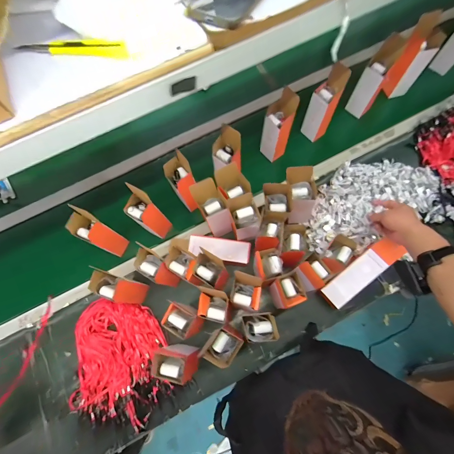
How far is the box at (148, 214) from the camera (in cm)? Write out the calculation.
Edge pixels: (125, 183), (164, 238)
Actual size across the view ≈ 19.6 cm
Apparent size = √((164 - 125)² + (238 - 183)²) = 67 px
Focal length ≈ 250 px
Depth = focal length · actual size / apparent size = 250 · 19.6 / 67 = 73.1 cm
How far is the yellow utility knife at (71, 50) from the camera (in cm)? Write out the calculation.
Edge pixels: (13, 48), (129, 55)
Actual size across the view ≈ 14.8 cm
Apparent size = √((129 - 13)² + (55 - 48)²) = 116 px
Depth = focal length · actual size / apparent size = 250 · 14.8 / 116 = 31.9 cm
